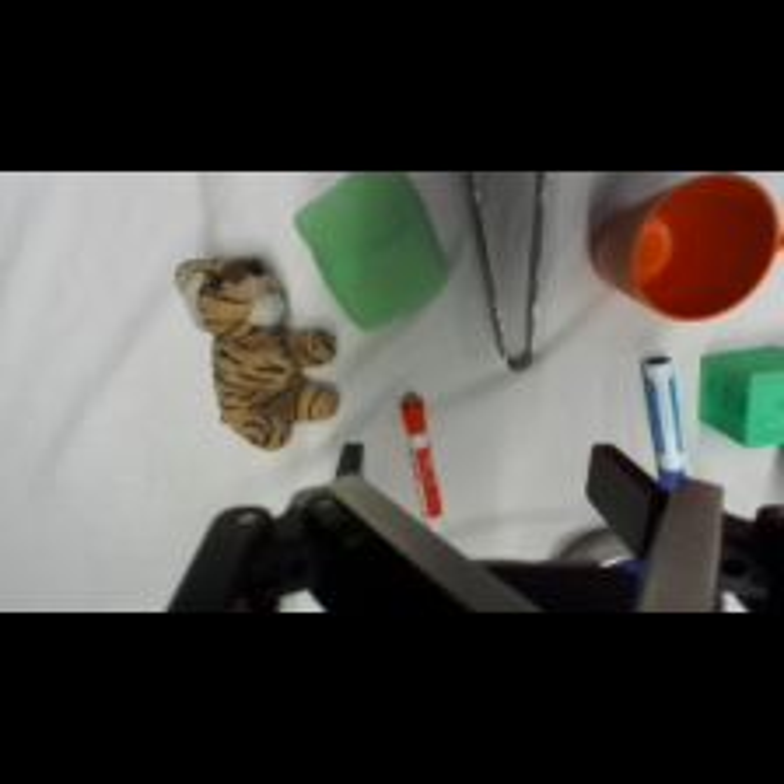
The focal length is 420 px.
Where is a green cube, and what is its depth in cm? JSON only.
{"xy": [372, 246], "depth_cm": 30.7}
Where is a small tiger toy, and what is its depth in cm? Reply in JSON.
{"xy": [253, 351], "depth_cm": 27.7}
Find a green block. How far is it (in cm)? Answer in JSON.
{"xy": [743, 393], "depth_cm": 30.4}
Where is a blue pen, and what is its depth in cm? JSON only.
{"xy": [663, 418], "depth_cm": 34.1}
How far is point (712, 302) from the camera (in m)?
0.266
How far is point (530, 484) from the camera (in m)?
0.372
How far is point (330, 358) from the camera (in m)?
0.319
